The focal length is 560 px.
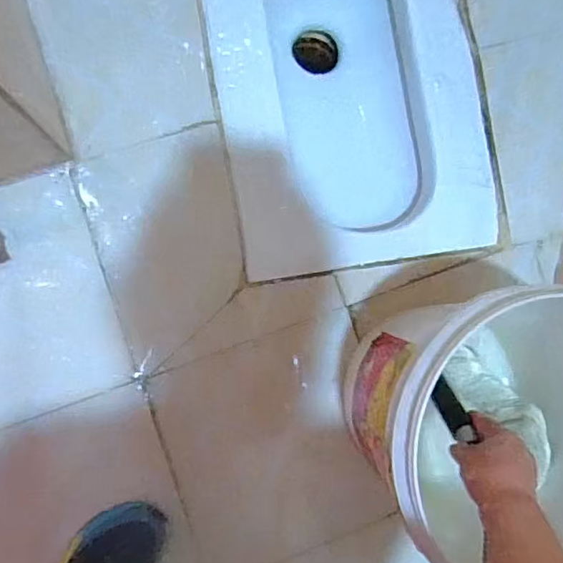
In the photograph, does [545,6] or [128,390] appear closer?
[128,390]

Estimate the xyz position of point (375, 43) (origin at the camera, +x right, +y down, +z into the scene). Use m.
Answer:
(0.152, -0.384, 0.891)

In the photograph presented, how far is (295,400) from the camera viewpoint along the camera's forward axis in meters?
0.773

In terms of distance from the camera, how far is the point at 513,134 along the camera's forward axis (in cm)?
81.1

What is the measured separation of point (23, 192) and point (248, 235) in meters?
0.292

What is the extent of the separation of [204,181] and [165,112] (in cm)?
10.7

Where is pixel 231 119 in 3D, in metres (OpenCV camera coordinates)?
(-0.069, -0.225, 0.768)

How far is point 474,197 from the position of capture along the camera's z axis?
32.10 inches

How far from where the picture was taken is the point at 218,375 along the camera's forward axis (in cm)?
75.9

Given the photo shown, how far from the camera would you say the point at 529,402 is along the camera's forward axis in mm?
730

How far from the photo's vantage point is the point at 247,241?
767 mm

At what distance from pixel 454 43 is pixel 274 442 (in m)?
0.634

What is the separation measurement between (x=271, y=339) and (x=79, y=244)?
0.283 m

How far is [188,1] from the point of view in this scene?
0.755 meters

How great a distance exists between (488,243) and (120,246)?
523 millimetres

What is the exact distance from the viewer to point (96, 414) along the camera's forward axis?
0.740m

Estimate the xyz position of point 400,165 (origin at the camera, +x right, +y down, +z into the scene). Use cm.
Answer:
(19.3, -18.7, 89.2)

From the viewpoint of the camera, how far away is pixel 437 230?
2.645 feet

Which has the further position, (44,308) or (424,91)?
(424,91)

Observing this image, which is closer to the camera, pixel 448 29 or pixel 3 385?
pixel 3 385

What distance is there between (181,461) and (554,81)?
0.762m
